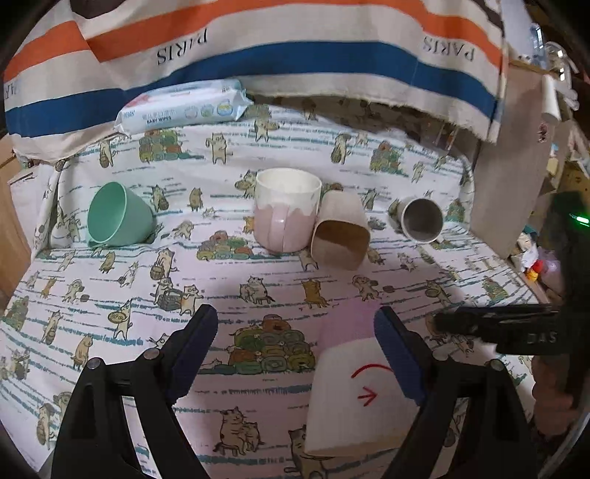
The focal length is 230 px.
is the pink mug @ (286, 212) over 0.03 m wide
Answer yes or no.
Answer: yes
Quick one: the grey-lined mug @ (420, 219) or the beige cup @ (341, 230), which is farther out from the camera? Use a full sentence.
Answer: Looking at the beige cup @ (341, 230) and the grey-lined mug @ (420, 219), the one further back is the grey-lined mug.
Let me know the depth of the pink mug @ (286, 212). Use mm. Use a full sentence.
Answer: From the viewpoint of this photo, the pink mug @ (286, 212) is 254 mm away.
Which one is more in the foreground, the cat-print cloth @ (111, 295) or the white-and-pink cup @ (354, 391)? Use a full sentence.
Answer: Looking at the cat-print cloth @ (111, 295) and the white-and-pink cup @ (354, 391), what sits nearer the lens is the white-and-pink cup.
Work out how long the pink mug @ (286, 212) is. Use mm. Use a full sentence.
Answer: The maximum extent of the pink mug @ (286, 212) is roughly 119 mm.
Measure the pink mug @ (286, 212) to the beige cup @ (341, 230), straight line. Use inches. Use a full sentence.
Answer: The actual distance between the pink mug @ (286, 212) and the beige cup @ (341, 230) is close to 2.8 in.
